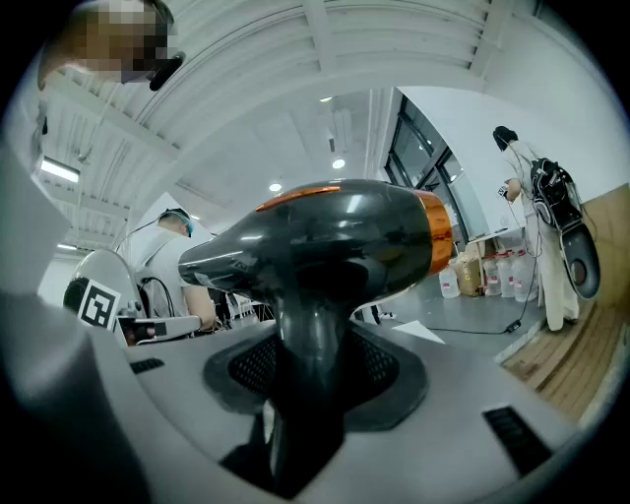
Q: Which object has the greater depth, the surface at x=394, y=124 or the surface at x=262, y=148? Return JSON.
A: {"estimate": "surface at x=262, y=148"}
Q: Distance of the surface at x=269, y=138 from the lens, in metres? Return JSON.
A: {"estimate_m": 4.58}
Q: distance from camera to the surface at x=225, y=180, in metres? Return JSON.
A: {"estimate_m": 5.82}
